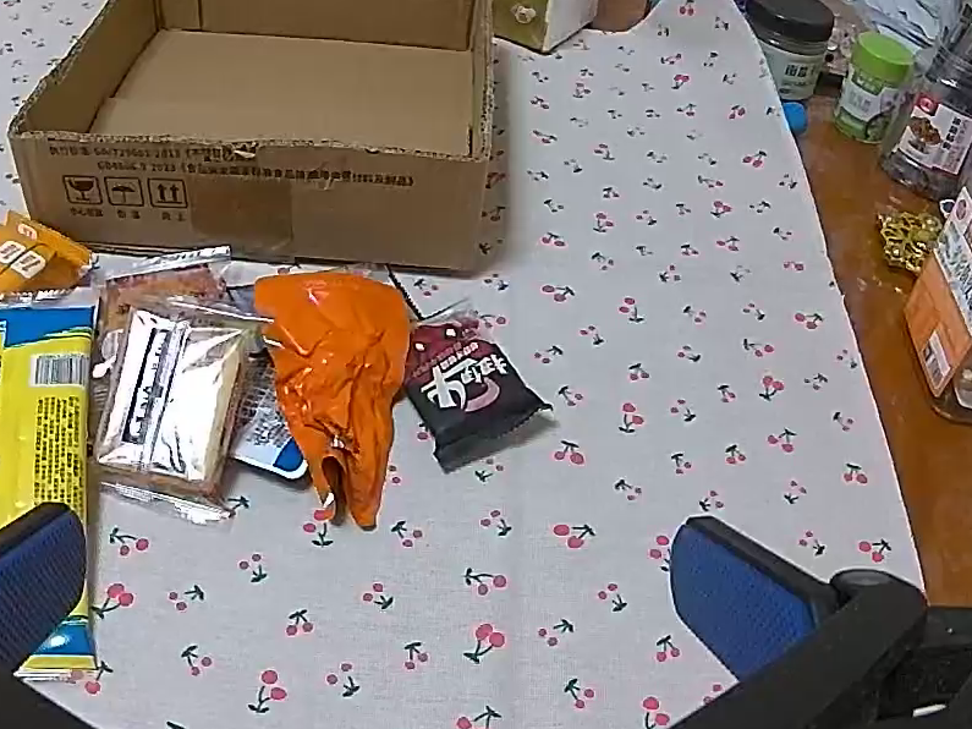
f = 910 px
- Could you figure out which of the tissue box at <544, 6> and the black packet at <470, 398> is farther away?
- the tissue box
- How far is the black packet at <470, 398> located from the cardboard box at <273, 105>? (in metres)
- 0.272 metres
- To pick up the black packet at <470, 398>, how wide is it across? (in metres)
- 0.050 metres
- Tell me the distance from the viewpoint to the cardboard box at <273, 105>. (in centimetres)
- 59.1 centimetres
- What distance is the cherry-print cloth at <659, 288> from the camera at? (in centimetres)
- 50.0 centimetres
